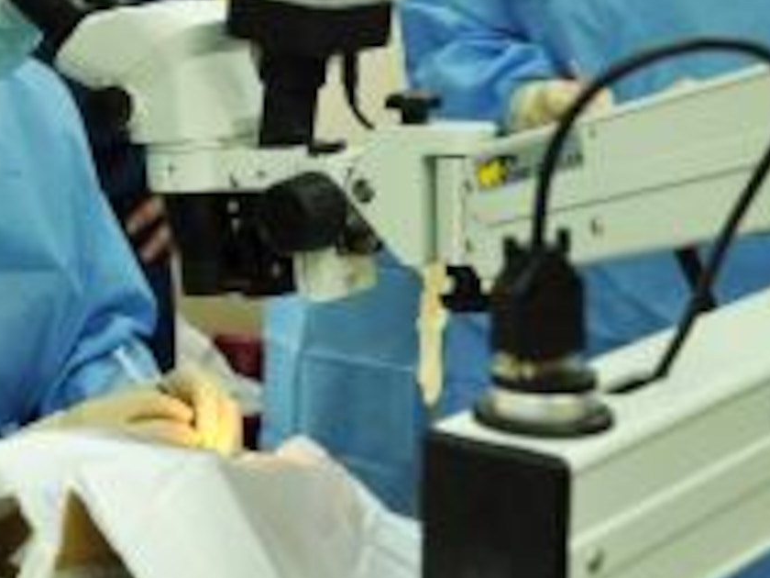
**Question:** What depth would a depth sensor at the camera report for the latex glove at pixel (131, 416)?
(A) 5.20 metres
(B) 3.37 metres
(C) 2.18 metres
**Answer:** C

**Question:** Tell me if point (389, 208) is nearer to the camera than 0.8 metres.
(A) No
(B) Yes
**Answer:** A

**Question:** So how far away from us is point (401, 229) in this picture?
(A) 2.86 metres
(B) 1.90 metres
**Answer:** B

**Question:** How far is point (261, 543) from me, looking through this camera?
(A) 0.96 metres
(B) 1.98 metres
**Answer:** B

**Question:** Point (316, 550): less than 5.1 metres from camera?
(A) Yes
(B) No
**Answer:** A

